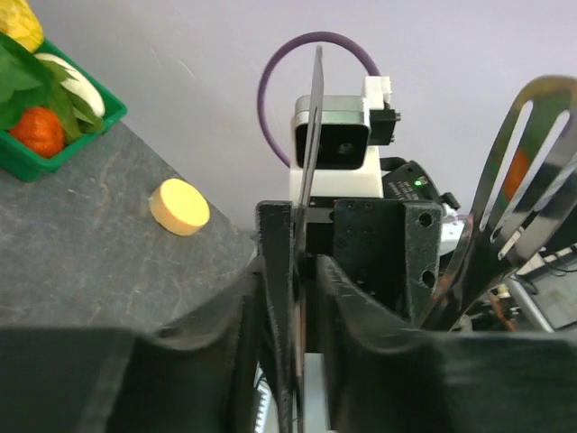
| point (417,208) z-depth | 19.7 cm. |
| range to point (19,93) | 44.3 cm. |
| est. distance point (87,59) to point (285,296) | 74.7 cm. |
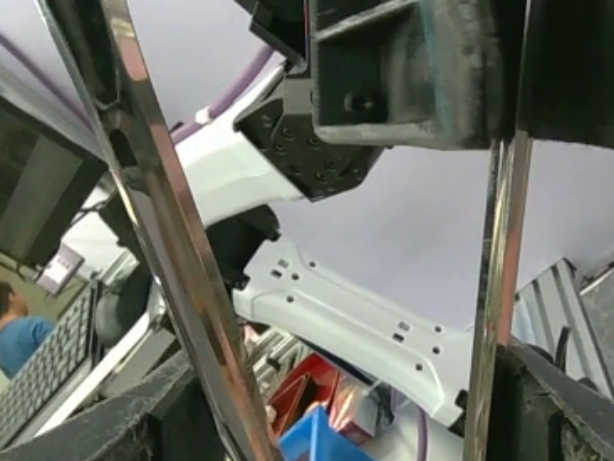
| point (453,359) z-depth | 48.1 cm. |
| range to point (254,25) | 27.3 cm. |
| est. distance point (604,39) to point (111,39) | 7.3 cm. |
